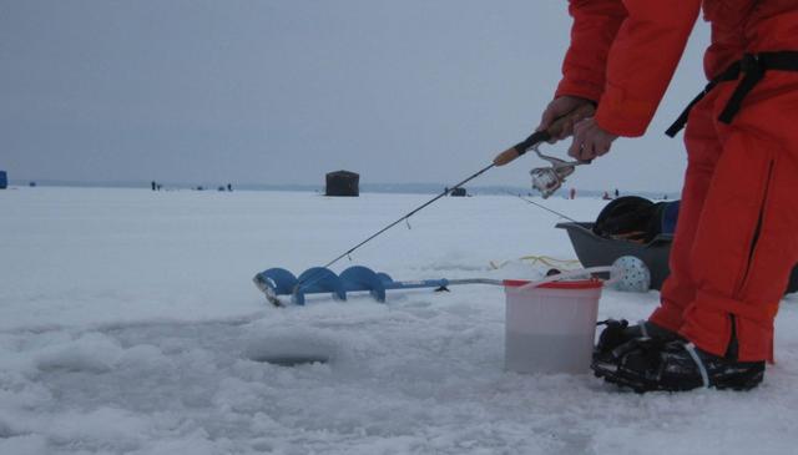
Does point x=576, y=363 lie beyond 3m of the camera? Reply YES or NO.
NO
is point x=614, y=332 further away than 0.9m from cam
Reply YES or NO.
YES
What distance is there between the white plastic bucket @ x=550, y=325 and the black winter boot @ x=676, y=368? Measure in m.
A straight line from the white plastic bucket @ x=550, y=325 to the black winter boot @ x=676, y=368 would be 0.25m long.
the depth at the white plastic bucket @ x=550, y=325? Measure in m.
Relative to the camera, the white plastic bucket @ x=550, y=325 sits at a depth of 1.96m.
